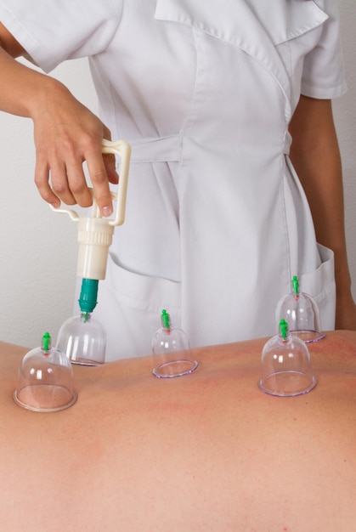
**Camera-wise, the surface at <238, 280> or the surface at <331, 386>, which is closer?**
the surface at <331, 386>

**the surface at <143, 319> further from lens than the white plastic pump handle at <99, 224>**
yep

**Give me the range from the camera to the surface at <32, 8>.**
138 cm

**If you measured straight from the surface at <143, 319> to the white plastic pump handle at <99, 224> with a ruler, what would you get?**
34 cm

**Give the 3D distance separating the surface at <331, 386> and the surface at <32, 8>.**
59 cm

